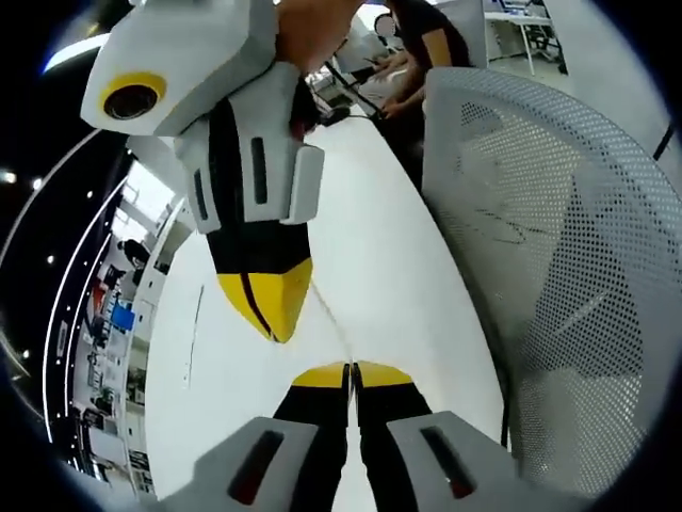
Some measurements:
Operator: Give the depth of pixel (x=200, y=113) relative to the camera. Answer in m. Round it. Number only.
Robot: 0.07
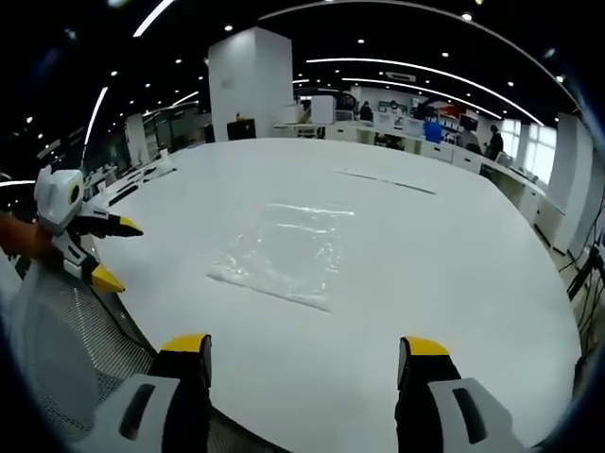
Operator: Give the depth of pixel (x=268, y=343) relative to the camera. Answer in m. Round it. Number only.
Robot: 0.17
